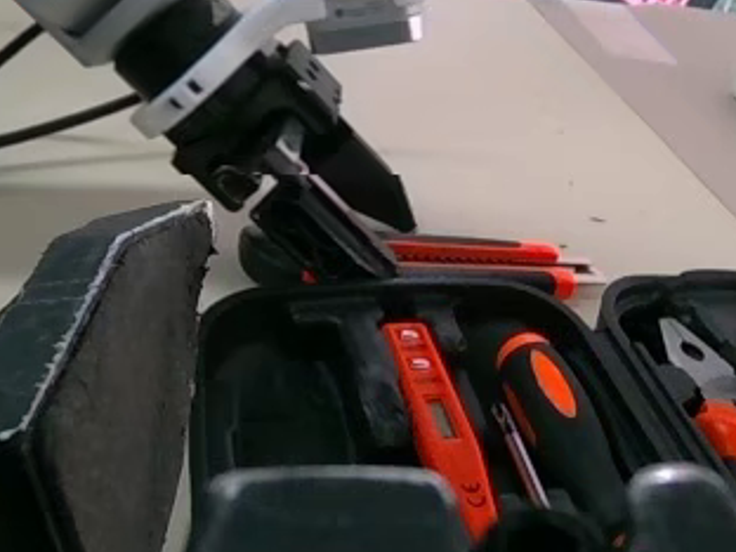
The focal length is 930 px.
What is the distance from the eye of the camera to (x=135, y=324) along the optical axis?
0.080 m

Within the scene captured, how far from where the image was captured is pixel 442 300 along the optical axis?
342 mm

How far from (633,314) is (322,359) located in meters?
0.128

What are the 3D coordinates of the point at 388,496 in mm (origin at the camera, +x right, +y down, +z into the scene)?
(1, 12, 53)

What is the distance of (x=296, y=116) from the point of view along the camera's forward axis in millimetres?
336

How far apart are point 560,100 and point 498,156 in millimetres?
107

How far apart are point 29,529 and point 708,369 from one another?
0.314m

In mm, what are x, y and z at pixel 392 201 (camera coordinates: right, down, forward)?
(10, -31, 380)

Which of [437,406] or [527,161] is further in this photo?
[527,161]

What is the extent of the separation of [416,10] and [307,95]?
0.049 meters

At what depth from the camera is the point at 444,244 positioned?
0.386 m

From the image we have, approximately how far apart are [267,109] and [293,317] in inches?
2.93

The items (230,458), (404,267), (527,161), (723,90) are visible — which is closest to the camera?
(230,458)

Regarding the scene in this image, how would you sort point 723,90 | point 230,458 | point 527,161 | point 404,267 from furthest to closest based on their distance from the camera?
point 723,90 → point 527,161 → point 404,267 → point 230,458

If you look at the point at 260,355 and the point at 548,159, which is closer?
the point at 260,355

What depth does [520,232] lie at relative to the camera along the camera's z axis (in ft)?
1.456

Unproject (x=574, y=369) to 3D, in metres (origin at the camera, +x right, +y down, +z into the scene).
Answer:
(0.073, 0.033, 0.331)

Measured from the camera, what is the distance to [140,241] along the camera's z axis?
3.28 inches

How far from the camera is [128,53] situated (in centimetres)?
32.6

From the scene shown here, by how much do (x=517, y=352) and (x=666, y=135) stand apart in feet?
0.999

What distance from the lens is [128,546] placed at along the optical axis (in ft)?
0.248

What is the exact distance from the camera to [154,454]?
8.3 centimetres

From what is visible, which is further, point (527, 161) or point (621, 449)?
point (527, 161)
